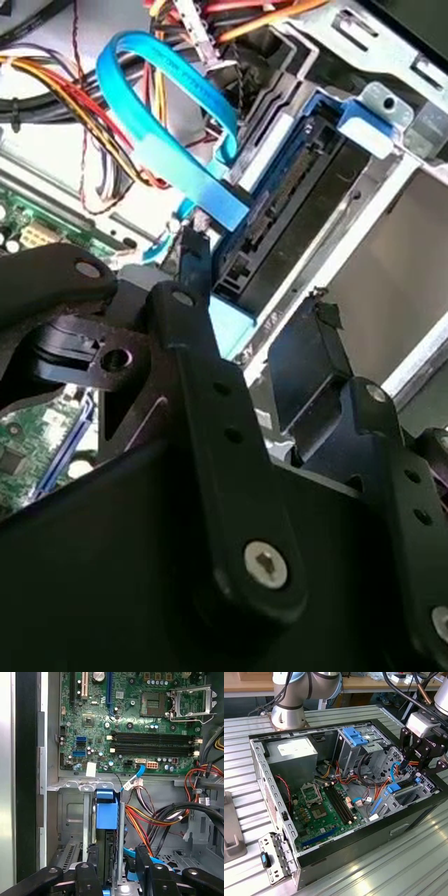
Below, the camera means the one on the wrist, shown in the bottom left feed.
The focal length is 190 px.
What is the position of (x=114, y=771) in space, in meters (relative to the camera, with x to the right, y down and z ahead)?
(0.004, -0.022, 0.328)

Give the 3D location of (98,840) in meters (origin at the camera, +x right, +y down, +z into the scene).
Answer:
(-0.015, 0.060, 0.194)

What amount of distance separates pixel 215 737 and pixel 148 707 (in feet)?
0.41

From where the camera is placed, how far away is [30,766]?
16.4 cm

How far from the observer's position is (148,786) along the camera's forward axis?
345 mm

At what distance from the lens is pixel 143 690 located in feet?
1.06

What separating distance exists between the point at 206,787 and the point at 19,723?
28.9 centimetres

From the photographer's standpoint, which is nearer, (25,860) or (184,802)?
(25,860)

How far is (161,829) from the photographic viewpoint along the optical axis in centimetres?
35.4

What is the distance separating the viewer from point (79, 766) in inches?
12.44

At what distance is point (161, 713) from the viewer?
32.7cm

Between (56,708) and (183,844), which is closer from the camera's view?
(56,708)

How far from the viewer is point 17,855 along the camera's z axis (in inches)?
6.61

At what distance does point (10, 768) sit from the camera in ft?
1.09

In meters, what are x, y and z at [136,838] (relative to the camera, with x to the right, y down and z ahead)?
(0.046, 0.102, 0.347)

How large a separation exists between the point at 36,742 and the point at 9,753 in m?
0.21

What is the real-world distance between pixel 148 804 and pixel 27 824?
0.21 metres

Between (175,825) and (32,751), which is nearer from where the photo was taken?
(32,751)

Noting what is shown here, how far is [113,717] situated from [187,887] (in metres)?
0.28

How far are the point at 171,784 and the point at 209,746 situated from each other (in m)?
0.09

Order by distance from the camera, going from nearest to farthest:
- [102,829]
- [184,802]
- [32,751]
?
[32,751] → [102,829] → [184,802]

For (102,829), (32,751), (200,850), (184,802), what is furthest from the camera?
(200,850)

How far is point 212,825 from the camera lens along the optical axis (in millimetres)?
350
